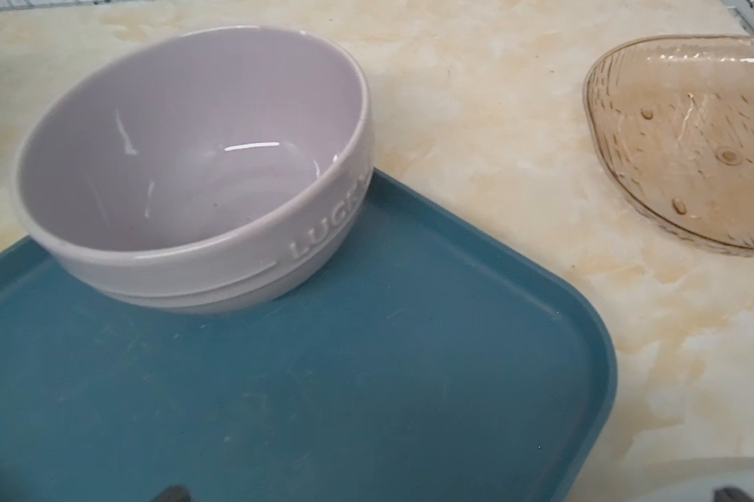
* **fingers to the blue tray at (283,391) forward along the gripper's pointing direction:** 6.5 cm
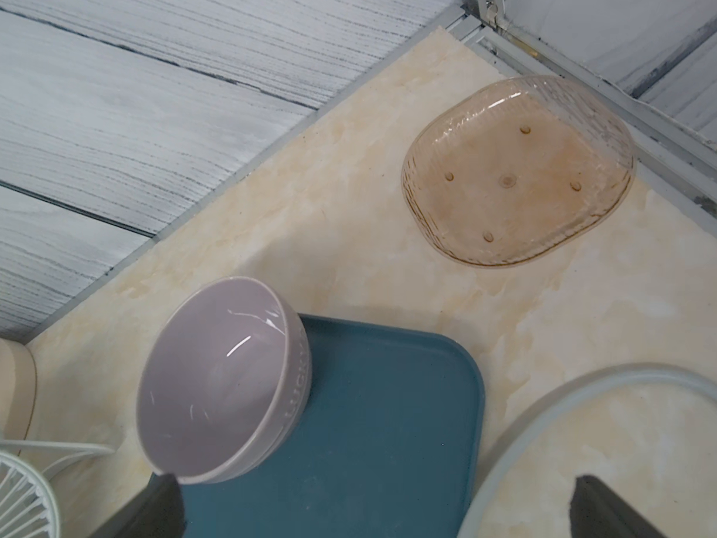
* **fingers to the blue tray at (371,430) forward along the gripper's pointing direction:** 10.7 cm
